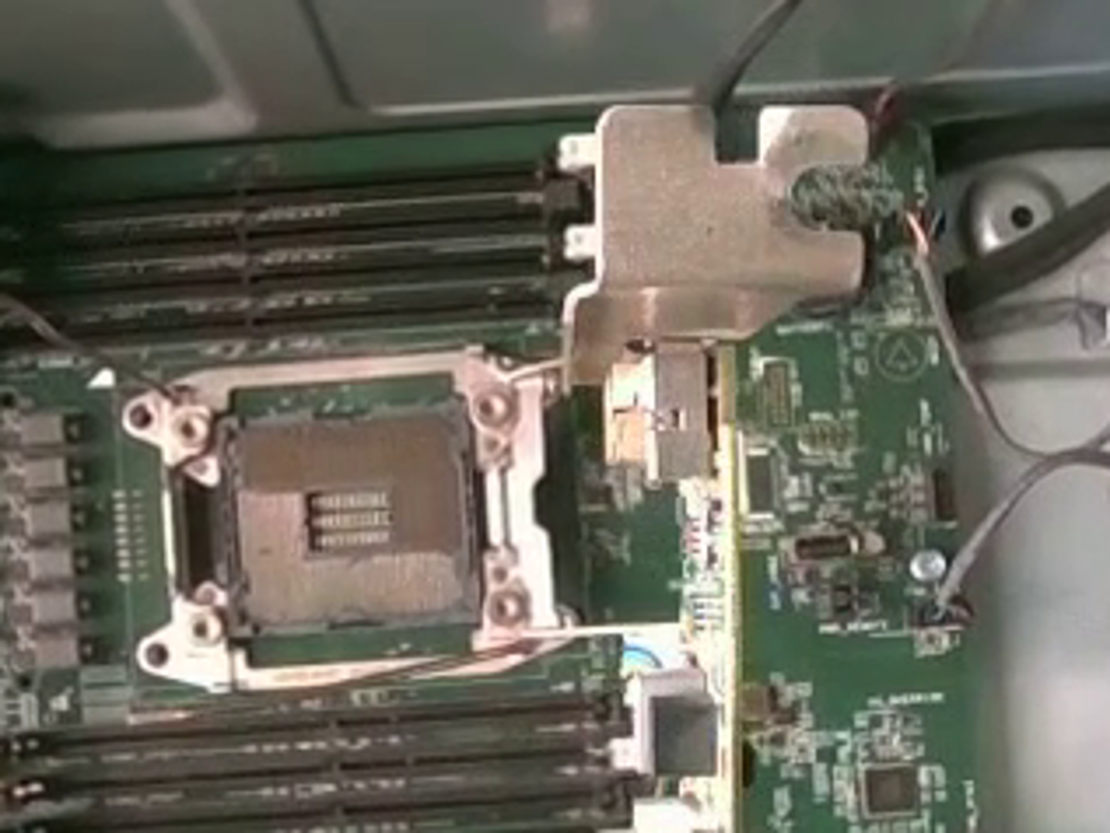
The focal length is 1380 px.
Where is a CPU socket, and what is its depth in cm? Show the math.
Pixel: (351, 495)
Opposite edges: (165, 531), (532, 509)
Size in the image = sqrt((532 - 165)^2 + (531 - 509)^2) = 368 px
Real size ≈ 8.5 cm
Depth = focal length * real size / size in the image = 1380 * 8.5 / 368 = 31.9 cm
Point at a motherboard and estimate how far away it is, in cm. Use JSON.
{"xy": [232, 659], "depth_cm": 32.1}
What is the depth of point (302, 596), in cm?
32.2
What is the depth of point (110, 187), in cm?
32.3
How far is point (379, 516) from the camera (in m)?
0.322
